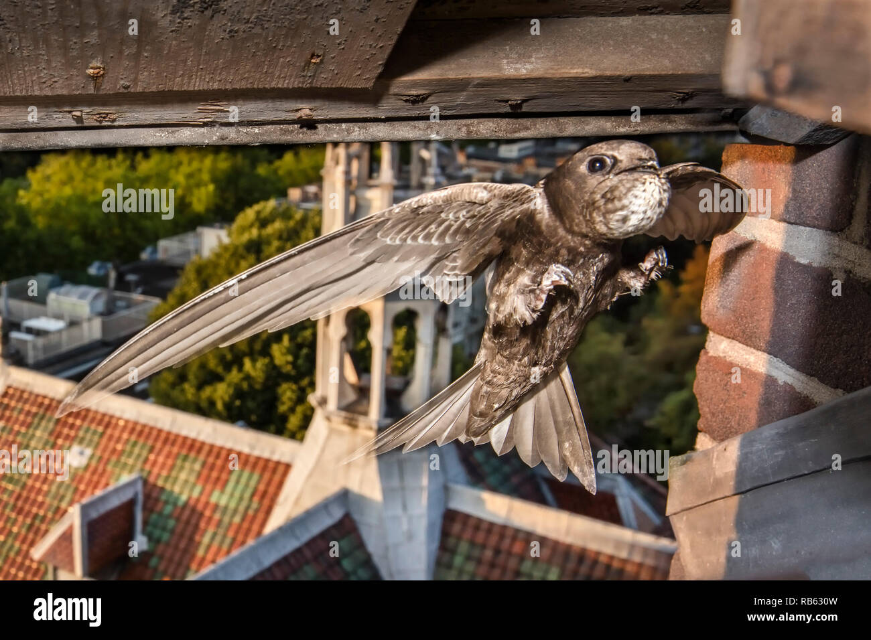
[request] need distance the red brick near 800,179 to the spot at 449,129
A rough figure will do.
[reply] Roughly 8in in a straight line.
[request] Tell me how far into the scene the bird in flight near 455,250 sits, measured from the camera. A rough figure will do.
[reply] The bird in flight near 455,250 sits about 27in away.
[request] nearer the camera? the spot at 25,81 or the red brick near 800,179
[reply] It looks like the spot at 25,81 is nearer.
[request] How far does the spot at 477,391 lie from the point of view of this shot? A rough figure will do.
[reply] Maybe 29in.
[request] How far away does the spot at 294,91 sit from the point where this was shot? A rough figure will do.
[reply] I'd say 25in.
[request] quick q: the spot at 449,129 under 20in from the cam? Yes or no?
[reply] no
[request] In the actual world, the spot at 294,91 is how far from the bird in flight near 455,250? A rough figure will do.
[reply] That's roughly 4in.
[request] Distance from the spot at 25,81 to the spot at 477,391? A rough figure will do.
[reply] roughly 11in
